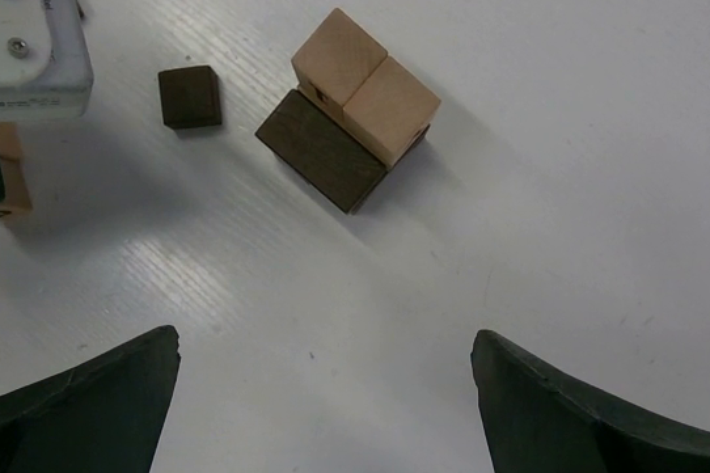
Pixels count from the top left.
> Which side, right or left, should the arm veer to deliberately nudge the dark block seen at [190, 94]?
Left.
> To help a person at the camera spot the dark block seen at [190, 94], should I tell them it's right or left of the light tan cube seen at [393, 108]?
Left.
